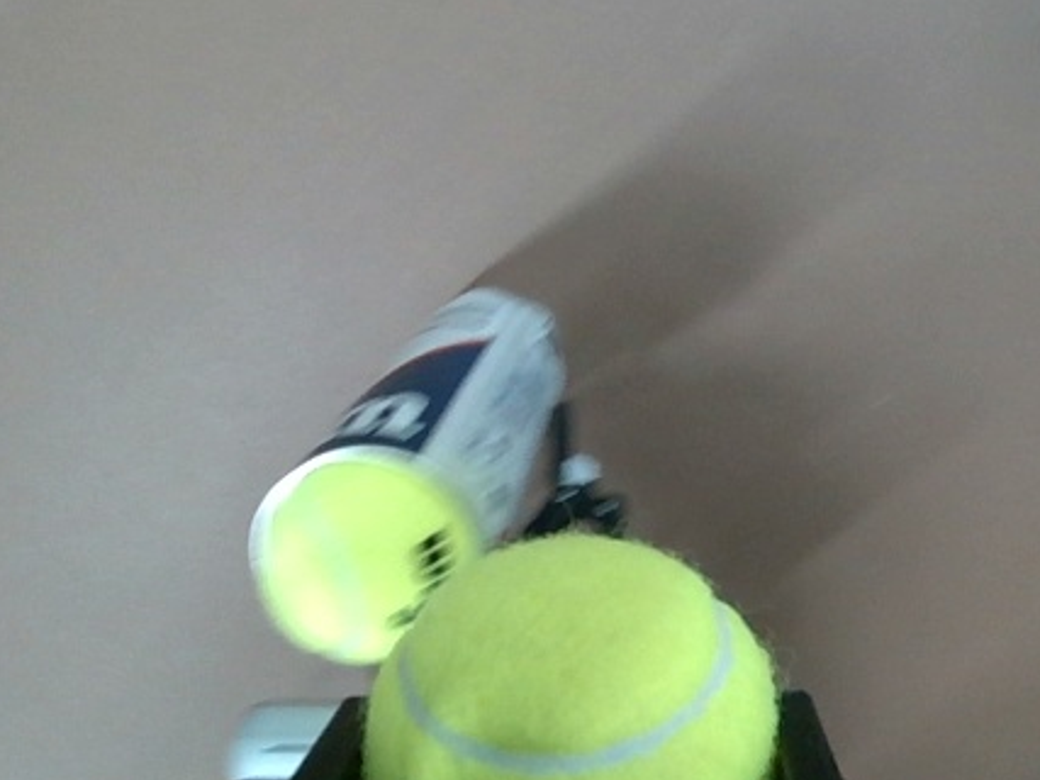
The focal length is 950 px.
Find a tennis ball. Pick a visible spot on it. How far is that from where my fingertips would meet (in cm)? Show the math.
Where the fingertips would meet: pixel (576, 732), depth: about 16.4 cm
Tennis ball: pixel (576, 708), depth: about 12.7 cm
Forward = object depth - fingertip depth = 12.7 - 16.4 = -3.7 cm
Right of the fingertips: about 0.2 cm
Down from the fingertips: about -1.7 cm
Straight-line distance = sqrt(forward^2 + right^2 + down^2) = sqrt((-3.7)^2 + 0.2^2 + (-1.7)^2) = 4.1 cm
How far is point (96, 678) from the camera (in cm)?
56.8
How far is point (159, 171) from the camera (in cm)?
46.1
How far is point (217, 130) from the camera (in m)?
0.454
